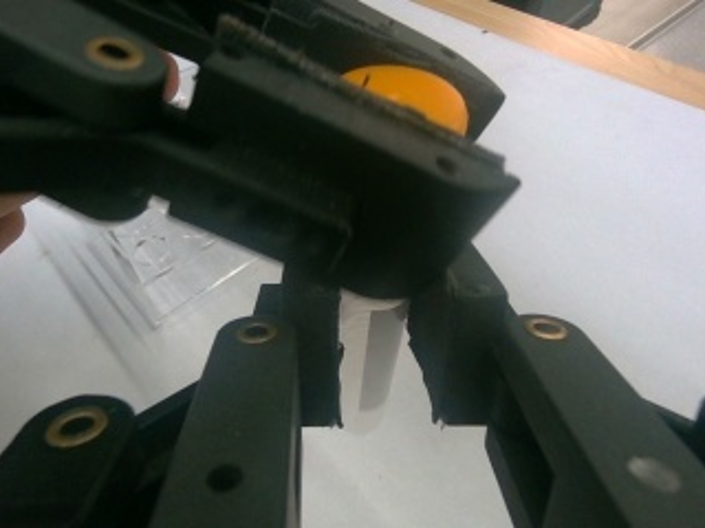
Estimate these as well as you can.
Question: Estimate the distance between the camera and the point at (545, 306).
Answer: Close to 23.8 centimeters.

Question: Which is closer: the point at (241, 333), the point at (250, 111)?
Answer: The point at (250, 111) is nearer the lens.

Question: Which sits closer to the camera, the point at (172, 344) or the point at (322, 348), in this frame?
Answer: The closer one is the point at (322, 348).

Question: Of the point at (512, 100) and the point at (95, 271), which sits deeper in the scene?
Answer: It would be the point at (512, 100).

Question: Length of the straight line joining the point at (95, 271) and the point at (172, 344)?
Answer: That's roughly 6.8 centimeters.

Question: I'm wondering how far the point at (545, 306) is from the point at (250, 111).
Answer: The distance is about 22.4 centimeters.

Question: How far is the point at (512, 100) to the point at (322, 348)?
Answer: It comes to 32.2 centimeters.

